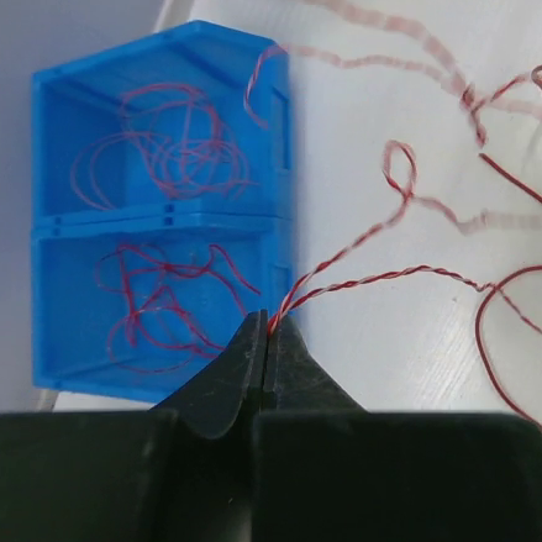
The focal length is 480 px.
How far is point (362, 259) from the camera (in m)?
0.43
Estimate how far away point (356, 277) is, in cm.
43.1
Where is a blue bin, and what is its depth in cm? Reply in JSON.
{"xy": [201, 54], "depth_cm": 41.0}
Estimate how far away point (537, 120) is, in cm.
36.6
